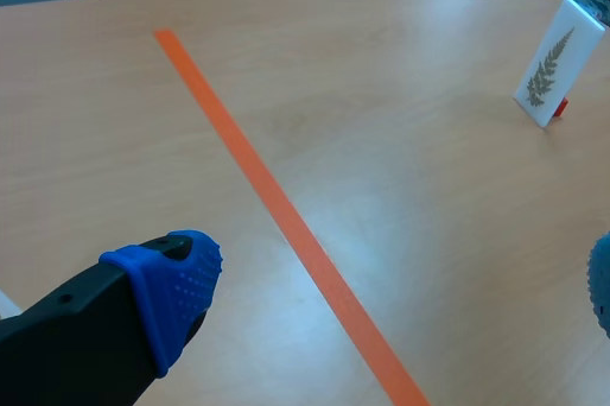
**What would the leaf card at column 557, row 65 measure tip to tip? Measure in centimeters.**
10.5

